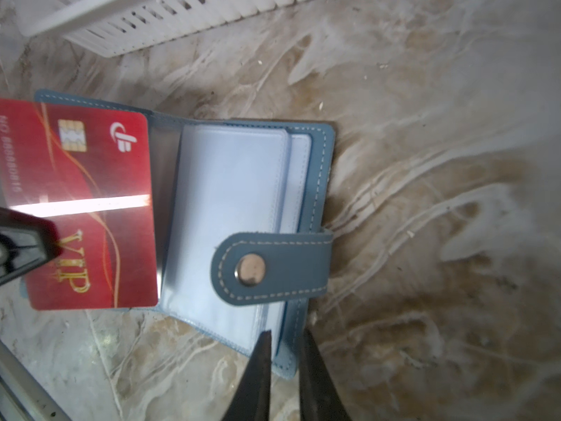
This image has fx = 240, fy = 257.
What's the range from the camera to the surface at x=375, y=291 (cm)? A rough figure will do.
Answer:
9 cm
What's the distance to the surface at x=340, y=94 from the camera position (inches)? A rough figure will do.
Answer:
4 in
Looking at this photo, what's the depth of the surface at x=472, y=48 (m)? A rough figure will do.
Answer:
0.08 m
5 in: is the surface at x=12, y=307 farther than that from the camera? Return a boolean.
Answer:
True
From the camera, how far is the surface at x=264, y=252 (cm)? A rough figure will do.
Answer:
7 cm
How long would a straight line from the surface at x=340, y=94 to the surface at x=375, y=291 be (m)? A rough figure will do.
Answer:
0.08 m
